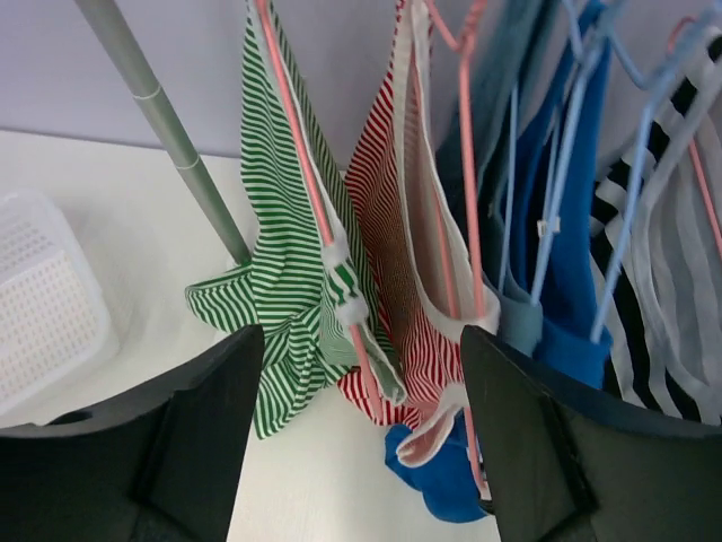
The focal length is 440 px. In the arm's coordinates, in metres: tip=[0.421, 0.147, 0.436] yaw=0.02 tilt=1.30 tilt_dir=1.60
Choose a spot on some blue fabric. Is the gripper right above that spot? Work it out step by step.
Blue fabric: pixel (445, 480)
Where the gripper would land: (373, 437)
Error right in the image ~ 0.080 m
Error up in the image ~ -0.048 m
Image right, in the arm's axes = (cos(yaw), sin(yaw)) = (cos(0.02), sin(0.02)) = (1.000, 0.020)
Image up, in the arm's axes = (-sin(yaw), cos(yaw)) = (-0.020, 1.000)
Move = error right * image right + error up * image up = 0.080 * (1.000, 0.020) + (-0.048) * (-0.020, 1.000) = (0.081, -0.046) m
Goal = tip + move = (0.421, 0.147) + (0.081, -0.046) = (0.502, 0.101) m
Distance to move = sqrt(0.081**2 + (-0.046)**2) = 0.093 m
Lined up (within 0.02 m)? 0.093 >= 0.02, so no
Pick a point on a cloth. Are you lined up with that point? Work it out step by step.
Cloth: pixel (295, 288)
Where the gripper would land: (373, 437)
Error right in the image ~ -0.095 m
Error up in the image ~ 0.169 m
Image right, in the arm's axes = (cos(yaw), sin(yaw)) = (cos(0.02), sin(0.02)) = (1.000, 0.020)
Image up, in the arm's axes = (-sin(yaw), cos(yaw)) = (-0.020, 1.000)
Move = error right * image right + error up * image up = -0.095 * (1.000, 0.020) + 0.169 * (-0.020, 1.000) = (-0.098, 0.167) m
Goal = tip + move = (0.421, 0.147) + (-0.098, 0.167) = (0.323, 0.314) m
Distance to move = sqrt((-0.098)**2 + 0.167**2) = 0.194 m
Lined up (within 0.02 m)? 0.194 >= 0.02, so no
